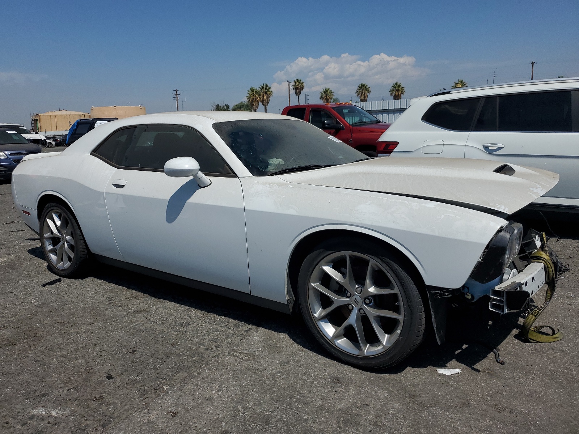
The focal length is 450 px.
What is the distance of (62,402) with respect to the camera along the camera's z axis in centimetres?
239

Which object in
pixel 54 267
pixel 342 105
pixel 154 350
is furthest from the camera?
pixel 342 105

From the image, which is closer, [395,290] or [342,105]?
[395,290]

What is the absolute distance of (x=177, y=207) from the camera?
10.5 ft

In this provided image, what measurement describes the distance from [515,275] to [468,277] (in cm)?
47

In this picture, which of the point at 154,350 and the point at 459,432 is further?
the point at 154,350

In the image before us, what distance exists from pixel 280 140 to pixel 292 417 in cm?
201

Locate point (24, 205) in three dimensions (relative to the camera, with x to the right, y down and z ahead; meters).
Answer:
(-2.71, -0.12, 4.59)

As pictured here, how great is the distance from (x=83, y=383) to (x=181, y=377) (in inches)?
21.7

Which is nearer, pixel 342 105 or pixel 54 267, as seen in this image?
pixel 54 267

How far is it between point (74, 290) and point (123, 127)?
1526 millimetres

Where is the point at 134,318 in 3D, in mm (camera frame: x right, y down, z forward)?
(-1189, 774, 3443)

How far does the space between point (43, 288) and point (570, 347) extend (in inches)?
165

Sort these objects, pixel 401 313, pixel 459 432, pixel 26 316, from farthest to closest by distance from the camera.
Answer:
pixel 26 316, pixel 401 313, pixel 459 432

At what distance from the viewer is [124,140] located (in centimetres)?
379

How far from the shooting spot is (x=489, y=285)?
92.4 inches

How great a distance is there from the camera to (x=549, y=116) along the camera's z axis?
4.96m

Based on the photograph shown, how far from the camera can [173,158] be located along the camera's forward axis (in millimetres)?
3176

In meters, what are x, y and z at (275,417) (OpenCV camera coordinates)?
(-0.07, 0.99, 2.21)

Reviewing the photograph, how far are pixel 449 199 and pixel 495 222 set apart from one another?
269mm

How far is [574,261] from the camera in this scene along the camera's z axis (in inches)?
172

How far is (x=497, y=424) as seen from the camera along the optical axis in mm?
2104

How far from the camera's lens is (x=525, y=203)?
2.39m
